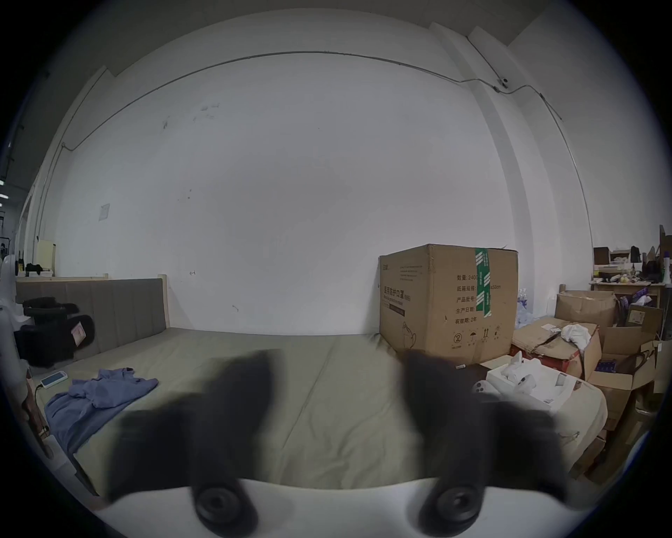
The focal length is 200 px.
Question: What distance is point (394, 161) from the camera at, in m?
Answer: 1.284 m

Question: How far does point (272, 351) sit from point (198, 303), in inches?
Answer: 27.4 in

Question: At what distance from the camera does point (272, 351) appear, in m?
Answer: 0.892 m

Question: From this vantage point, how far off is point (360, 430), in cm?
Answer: 38.2 cm

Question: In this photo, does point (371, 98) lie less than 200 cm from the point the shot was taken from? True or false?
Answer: True

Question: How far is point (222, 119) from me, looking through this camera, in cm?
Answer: 116.0 cm

